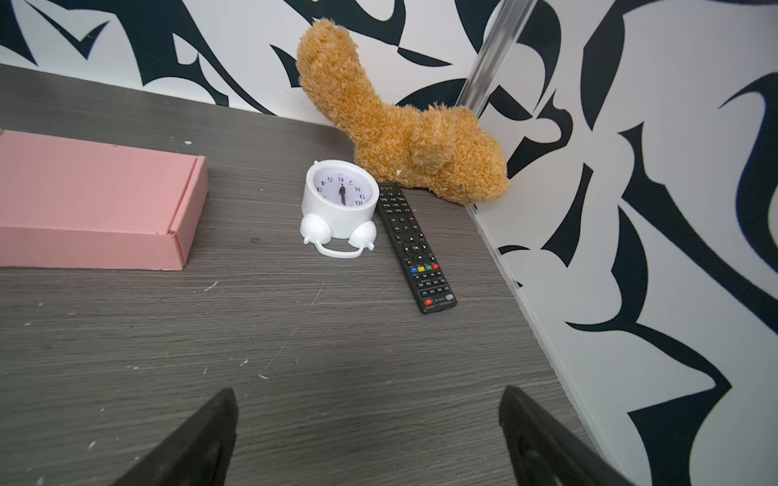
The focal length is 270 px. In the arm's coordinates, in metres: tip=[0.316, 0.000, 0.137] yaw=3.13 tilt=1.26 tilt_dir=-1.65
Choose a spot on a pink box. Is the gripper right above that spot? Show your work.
Pink box: pixel (101, 205)
Going straight down, the gripper lands at: (333, 466)
Offset right in the image ≈ -0.208 m
Offset up in the image ≈ 0.141 m
Image right, in the arm's axes = (cos(yaw), sin(yaw)) = (cos(3.13), sin(3.13)) = (-1.000, 0.012)
Image up, in the arm's axes = (-sin(yaw), cos(yaw)) = (-0.012, -1.000)
Move = offset right * image right + offset up * image up = -0.208 * (-1.000, 0.012) + 0.141 * (-0.012, -1.000) = (0.206, -0.143) m
Target = tip + move = (0.316, 0.000) + (0.206, -0.143) = (0.522, -0.143) m
Distance to move = sqrt(0.206^2 + (-0.143)^2) = 0.251 m
Lined up (within 0.02 m)? 0.251 >= 0.02, so no
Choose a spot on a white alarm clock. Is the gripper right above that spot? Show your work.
White alarm clock: pixel (341, 189)
Going straight down, the gripper lands at: (333, 466)
Offset right in the image ≈ -0.024 m, after correcting for the viewing angle (in raw pixels, the point is right of the landing spot)
Offset up in the image ≈ 0.248 m
Image right, in the arm's axes = (cos(yaw), sin(yaw)) = (cos(3.13), sin(3.13)) = (-1.000, 0.012)
Image up, in the arm's axes = (-sin(yaw), cos(yaw)) = (-0.012, -1.000)
Move = offset right * image right + offset up * image up = -0.024 * (-1.000, 0.012) + 0.248 * (-0.012, -1.000) = (0.021, -0.248) m
Target = tip + move = (0.316, 0.000) + (0.021, -0.248) = (0.337, -0.248) m
Distance to move = sqrt(0.021^2 + (-0.248)^2) = 0.249 m
Lined up (within 0.02 m)? 0.249 >= 0.02, so no
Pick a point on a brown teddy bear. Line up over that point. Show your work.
Brown teddy bear: pixel (430, 149)
Going straight down, the gripper lands at: (333, 466)
Offset right in the image ≈ 0.076 m
Offset up in the image ≈ 0.283 m
Image right, in the arm's axes = (cos(yaw), sin(yaw)) = (cos(3.13), sin(3.13)) = (-1.000, 0.012)
Image up, in the arm's axes = (-sin(yaw), cos(yaw)) = (-0.012, -1.000)
Move = offset right * image right + offset up * image up = 0.076 * (-1.000, 0.012) + 0.283 * (-0.012, -1.000) = (-0.079, -0.282) m
Target = tip + move = (0.316, 0.000) + (-0.079, -0.282) = (0.237, -0.282) m
Distance to move = sqrt((-0.079)^2 + (-0.282)^2) = 0.293 m
Already lined up (within 0.02 m)? 0.293 >= 0.02, so no
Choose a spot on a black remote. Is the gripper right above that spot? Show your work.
Black remote: pixel (433, 296)
Going straight down, the gripper lands at: (333, 466)
Offset right in the image ≈ 0.090 m
Offset up in the image ≈ 0.140 m
Image right, in the arm's axes = (cos(yaw), sin(yaw)) = (cos(3.13), sin(3.13)) = (-1.000, 0.012)
Image up, in the arm's axes = (-sin(yaw), cos(yaw)) = (-0.012, -1.000)
Move = offset right * image right + offset up * image up = 0.090 * (-1.000, 0.012) + 0.140 * (-0.012, -1.000) = (-0.092, -0.139) m
Target = tip + move = (0.316, 0.000) + (-0.092, -0.139) = (0.224, -0.139) m
Distance to move = sqrt((-0.092)^2 + (-0.139)^2) = 0.167 m
Lined up (within 0.02 m)? 0.167 >= 0.02, so no
